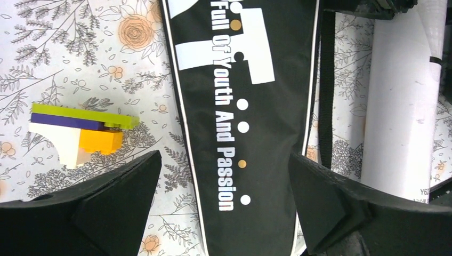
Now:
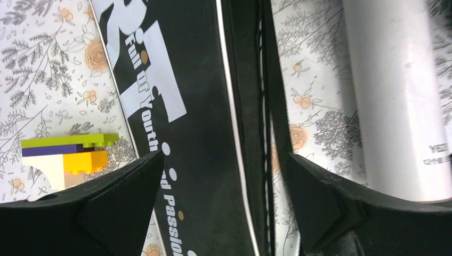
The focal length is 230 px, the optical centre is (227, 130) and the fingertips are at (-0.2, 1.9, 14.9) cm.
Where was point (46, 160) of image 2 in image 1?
[59, 131]
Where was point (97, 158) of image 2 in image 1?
[116, 140]
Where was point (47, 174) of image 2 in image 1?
[57, 146]
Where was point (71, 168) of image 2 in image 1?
[88, 145]
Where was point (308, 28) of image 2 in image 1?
[338, 63]
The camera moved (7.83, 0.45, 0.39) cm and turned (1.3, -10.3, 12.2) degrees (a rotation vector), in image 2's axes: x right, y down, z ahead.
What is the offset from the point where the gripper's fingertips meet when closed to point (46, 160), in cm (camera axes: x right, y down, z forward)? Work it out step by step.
Match in image 1: (59, 131)
Lens distortion: small
Corrected for the turn = (59, 131) rotated by (-1.3, 10.3, -12.2) degrees = (119, 164)
Disparity in x = 119 - 46 = 73 px
Pixels from centre = 119 - 227 = -108 px
Depth = (focal length × move right - pixels from centre × move ahead) / disparity = (230 × 7.83 - (-108) × 0.39) / 73 = (1800.9 - (-42.12)) / 73 = 1843.02 / 73 = 25.2 cm
Right of the camera ≈ -20.1 cm
Down from the camera ≈ 3.3 cm
From the fingertips = (right, down, depth) - fingertips = (-20.1, 3.3, 25.2) - (-0.2, 1.9, 14.9) = (-19.9, 1.4, 10.3) cm
Is that point where the fingertips would close? no
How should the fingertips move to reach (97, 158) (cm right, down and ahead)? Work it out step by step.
Match in image 1: (116, 140)
Lens distortion: small
Corrected for the turn = (116, 140) rotated by (-1.3, 10.3, -12.2) degrees = (168, 162)
Disparity in x = 168 - 97 = 71 px
Pixels from centre = 168 - 227 = -59 px
Depth = (focal length × move right - pixels from centre × move ahead) / disparity = (230 × 7.83 - (-59) × 0.39) / 71 = (1800.9 - (-23.01)) / 71 = 1823.91 / 71 = 25.7 cm
Right of the camera = (x - centre x) × depth / focal length = (97 - 227) × 25.7 / 230 = -14.5 cm
Down from the camera = (y - centre y) × depth / focal length = (158 - 130) × 25.7 / 230 = 3.1 cm
From the fingertips = (right, down, depth) - fingertips = (-14.5, 3.1, 25.7) - (-0.2, 1.9, 14.9) = (-14.3, 1.2, 10.8) cm
Is that point where the fingertips would close? no
